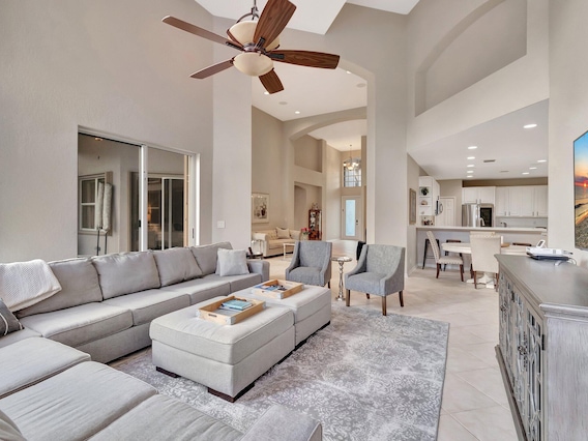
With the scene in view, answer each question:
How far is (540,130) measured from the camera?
4341 mm

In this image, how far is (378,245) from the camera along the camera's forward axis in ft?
14.7

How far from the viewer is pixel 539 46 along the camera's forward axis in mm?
3305

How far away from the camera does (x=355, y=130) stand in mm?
11485

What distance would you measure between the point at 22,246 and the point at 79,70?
2.08 meters

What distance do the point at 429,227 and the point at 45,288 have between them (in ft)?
22.7

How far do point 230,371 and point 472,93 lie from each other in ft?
15.5

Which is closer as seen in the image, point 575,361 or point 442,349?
point 575,361

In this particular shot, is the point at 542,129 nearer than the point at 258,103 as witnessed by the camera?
Yes

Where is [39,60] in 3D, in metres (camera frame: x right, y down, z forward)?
(-2.69, -1.69, 3.23)

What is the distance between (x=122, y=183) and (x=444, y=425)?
4.56m

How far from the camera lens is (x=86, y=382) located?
148 centimetres

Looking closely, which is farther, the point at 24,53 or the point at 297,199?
the point at 297,199

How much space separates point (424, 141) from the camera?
18.1 ft

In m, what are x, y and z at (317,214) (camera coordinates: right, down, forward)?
(0.99, -0.24, 12.98)

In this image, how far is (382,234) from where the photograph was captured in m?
6.13

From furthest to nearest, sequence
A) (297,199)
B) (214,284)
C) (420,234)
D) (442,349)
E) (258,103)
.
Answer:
(297,199), (258,103), (420,234), (214,284), (442,349)

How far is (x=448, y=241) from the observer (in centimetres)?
695

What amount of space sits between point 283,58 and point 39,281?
9.53ft

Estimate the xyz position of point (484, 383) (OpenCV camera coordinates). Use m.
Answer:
(1.46, 1.25, 2.34)

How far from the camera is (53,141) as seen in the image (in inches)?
132

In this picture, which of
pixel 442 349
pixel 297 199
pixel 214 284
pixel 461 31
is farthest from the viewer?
pixel 297 199

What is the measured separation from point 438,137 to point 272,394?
15.5ft
